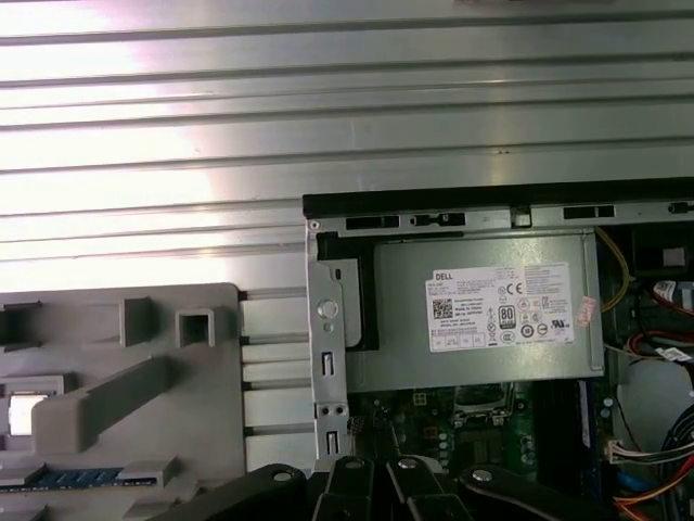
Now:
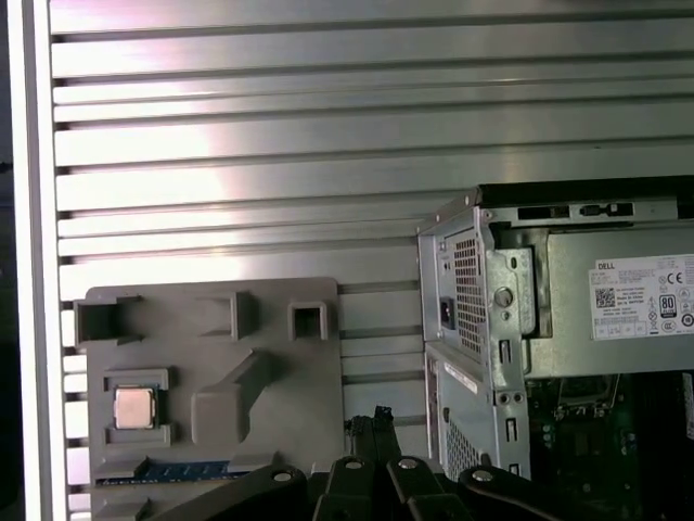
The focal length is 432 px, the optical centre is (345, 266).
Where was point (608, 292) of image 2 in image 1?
[446, 303]
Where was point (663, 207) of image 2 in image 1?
[496, 217]
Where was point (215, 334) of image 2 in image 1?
[111, 340]
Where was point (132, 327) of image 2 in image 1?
[35, 332]
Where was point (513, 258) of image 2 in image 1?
[337, 269]
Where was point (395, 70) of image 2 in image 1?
[298, 74]
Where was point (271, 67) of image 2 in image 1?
[174, 73]
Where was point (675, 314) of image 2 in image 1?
[514, 325]
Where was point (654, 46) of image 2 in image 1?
[561, 51]
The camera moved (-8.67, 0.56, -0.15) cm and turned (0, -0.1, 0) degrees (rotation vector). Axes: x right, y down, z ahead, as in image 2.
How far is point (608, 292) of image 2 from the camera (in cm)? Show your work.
In image 1: (446, 303)
Lens distortion: small
Corrected for the turn = (446, 303) rotated by (0, 0.1, 0) degrees = (447, 303)
Parallax in x = 447 - 608 = -161 px
Pixels from centre = 447 - 345 = 102 px
Depth = (focal length · move right - pixels from centre · move ahead) / parallax = (432 · (-8.67) - 102 · (-0.15)) / (-161) = (-3745.44 - (-15.3)) / (-161) = -3730.14 / (-161) = 23.2 cm
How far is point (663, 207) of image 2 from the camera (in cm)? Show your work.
In image 1: (496, 217)
Lens distortion: small
Corrected for the turn = (496, 217) rotated by (0, 0.1, 0) degrees = (497, 217)
Parallax in x = 497 - 663 = -166 px
Pixels from centre = 497 - 345 = 152 px
Depth = (focal length · move right - pixels from centre · move ahead) / parallax = (432 · (-8.67) - 152 · (-0.15)) / (-166) = (-3745.44 - (-22.8)) / (-166) = -3722.64 / (-166) = 22.4 cm
